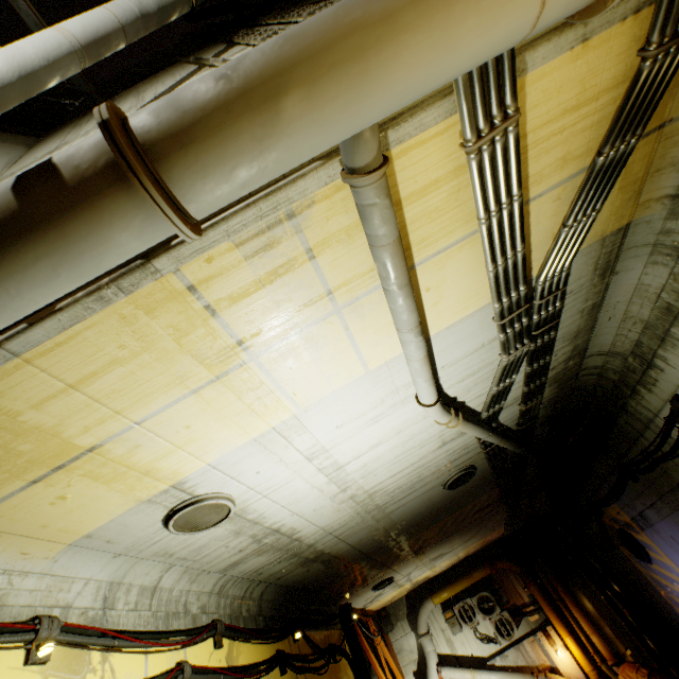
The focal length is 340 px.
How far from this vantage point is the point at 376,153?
81.1 inches

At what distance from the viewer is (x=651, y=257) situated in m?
4.28

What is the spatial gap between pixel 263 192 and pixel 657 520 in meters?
9.98

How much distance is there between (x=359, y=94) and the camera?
156 centimetres

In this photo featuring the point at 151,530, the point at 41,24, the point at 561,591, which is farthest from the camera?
the point at 561,591

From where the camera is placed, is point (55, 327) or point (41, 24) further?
point (41, 24)

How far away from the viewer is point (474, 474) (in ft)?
24.7

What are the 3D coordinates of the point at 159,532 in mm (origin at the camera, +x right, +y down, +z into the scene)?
(-2270, 2430, 4285)

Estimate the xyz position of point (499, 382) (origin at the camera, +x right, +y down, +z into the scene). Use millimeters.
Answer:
(2324, 625, 4941)

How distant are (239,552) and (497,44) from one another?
6763mm

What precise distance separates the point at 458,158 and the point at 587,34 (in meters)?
1.13

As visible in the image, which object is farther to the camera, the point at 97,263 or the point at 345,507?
the point at 345,507

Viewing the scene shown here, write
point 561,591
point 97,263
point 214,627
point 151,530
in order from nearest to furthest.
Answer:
point 97,263
point 151,530
point 214,627
point 561,591

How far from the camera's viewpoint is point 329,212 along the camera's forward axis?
2467mm

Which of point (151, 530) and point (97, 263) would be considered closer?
point (97, 263)

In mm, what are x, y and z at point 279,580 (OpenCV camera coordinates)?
(-1288, 5188, 7297)

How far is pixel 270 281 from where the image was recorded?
264cm

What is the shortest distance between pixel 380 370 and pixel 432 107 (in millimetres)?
2526

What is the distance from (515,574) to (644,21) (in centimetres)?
1786

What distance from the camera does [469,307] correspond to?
3.80 metres

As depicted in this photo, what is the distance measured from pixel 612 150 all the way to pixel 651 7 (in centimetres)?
92

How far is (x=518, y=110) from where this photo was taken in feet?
7.79

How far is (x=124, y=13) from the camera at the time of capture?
5.33m
